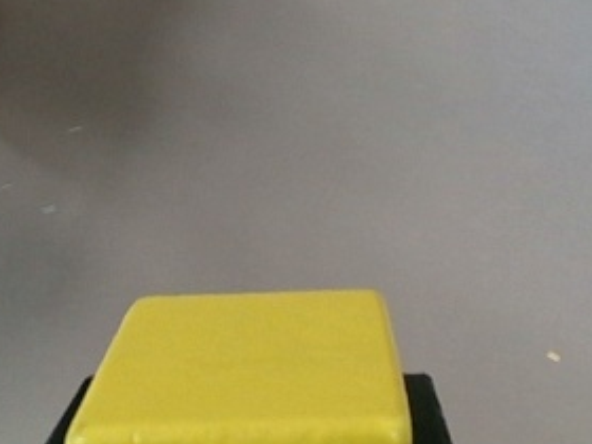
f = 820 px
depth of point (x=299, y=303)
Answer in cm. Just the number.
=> 15.5
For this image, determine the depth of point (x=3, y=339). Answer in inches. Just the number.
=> 21.5
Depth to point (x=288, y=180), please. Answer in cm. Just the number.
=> 48.2
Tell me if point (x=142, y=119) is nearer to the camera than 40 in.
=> yes
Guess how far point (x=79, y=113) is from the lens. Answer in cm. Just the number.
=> 49.5
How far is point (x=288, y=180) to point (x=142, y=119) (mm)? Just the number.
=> 95
